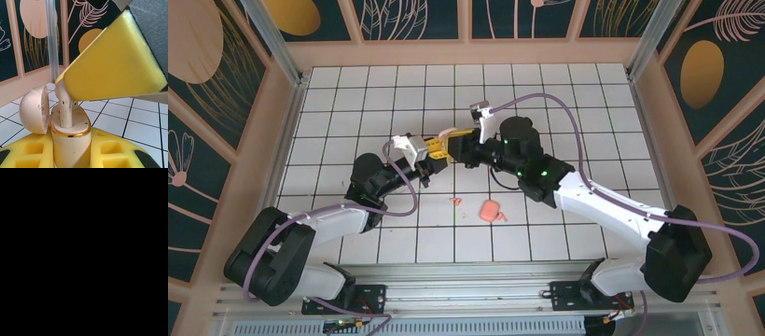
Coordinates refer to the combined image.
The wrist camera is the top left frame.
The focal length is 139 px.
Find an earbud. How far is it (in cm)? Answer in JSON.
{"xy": [65, 108], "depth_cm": 7.0}
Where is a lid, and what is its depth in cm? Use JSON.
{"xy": [35, 110], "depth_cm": 6.8}
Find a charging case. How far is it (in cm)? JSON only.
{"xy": [70, 138], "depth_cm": 6.5}
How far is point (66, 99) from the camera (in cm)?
6.9
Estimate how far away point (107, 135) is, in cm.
7.6
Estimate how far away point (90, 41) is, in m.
0.74
